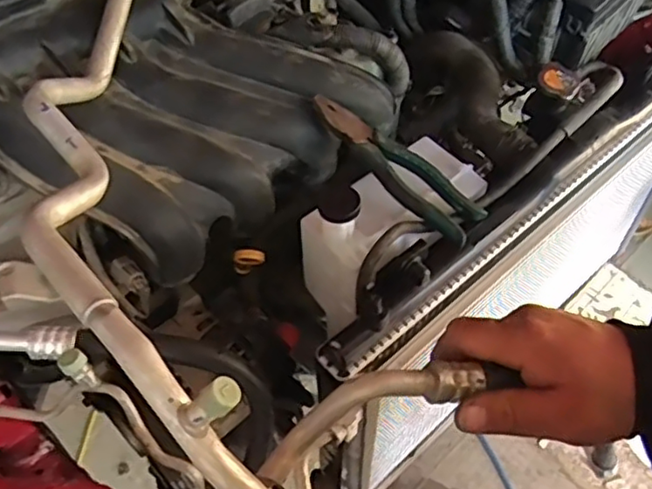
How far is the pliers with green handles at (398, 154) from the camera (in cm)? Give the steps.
Edge pixels: (315, 98), (474, 223)
Real size ≈ 19.5 cm
Size in pixels = sqrt((474 - 315)^2 + (223 - 98)^2) = 202 px
Focal length ≈ 630 px
Depth = focal length * real size / size in pixels = 630 * 19.5 / 202 = 60.8 cm
